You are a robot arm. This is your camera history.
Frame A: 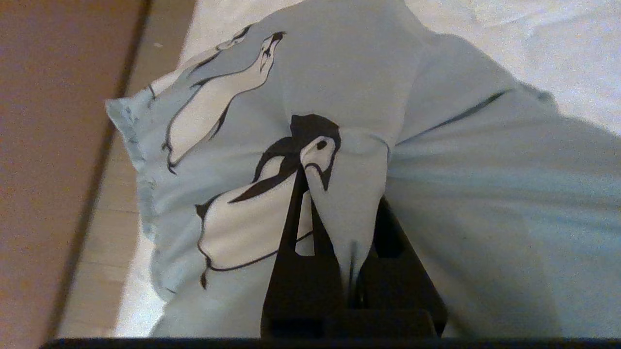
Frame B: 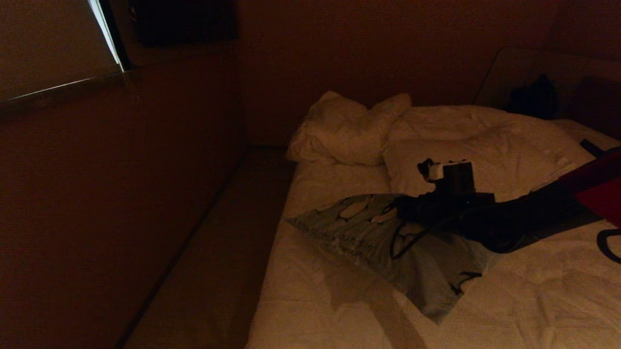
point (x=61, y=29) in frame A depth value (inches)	40.5
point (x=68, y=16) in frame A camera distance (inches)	41.2
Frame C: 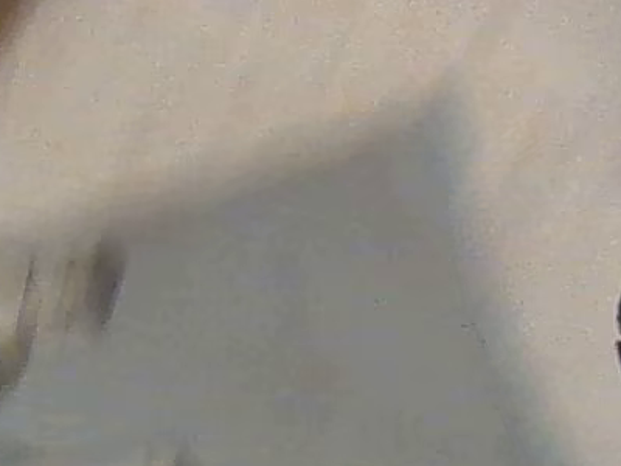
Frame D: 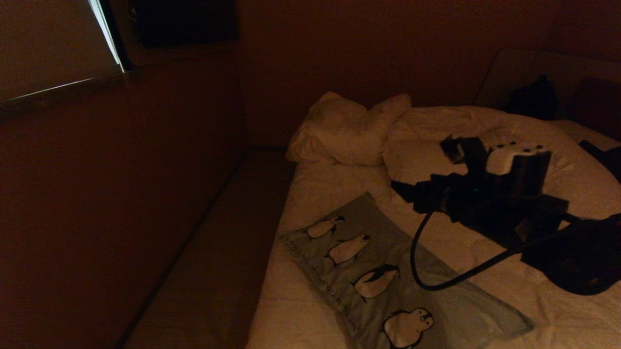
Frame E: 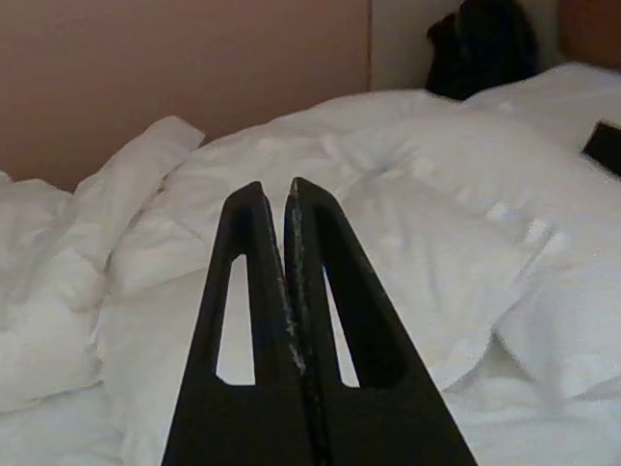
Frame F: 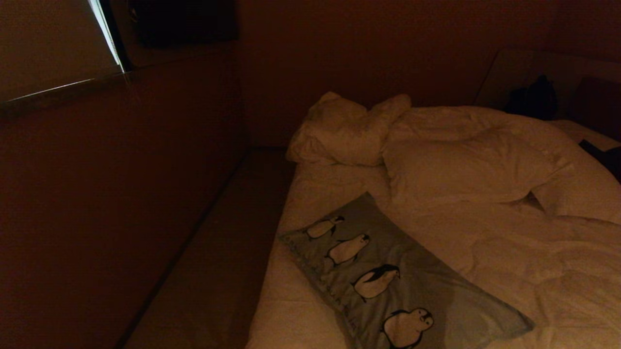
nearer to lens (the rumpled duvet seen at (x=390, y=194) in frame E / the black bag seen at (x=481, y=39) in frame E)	rumpled duvet
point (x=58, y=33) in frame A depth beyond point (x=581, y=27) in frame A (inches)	24.0
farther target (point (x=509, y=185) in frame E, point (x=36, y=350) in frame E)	point (x=509, y=185) in frame E
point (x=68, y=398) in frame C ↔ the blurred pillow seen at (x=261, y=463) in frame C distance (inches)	3.3
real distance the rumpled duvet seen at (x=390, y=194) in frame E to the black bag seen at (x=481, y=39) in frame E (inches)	42.0
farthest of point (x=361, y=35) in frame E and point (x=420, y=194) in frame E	point (x=361, y=35) in frame E
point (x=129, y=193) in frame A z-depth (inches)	46.8
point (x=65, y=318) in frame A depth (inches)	44.0
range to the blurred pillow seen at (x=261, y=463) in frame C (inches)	14.2
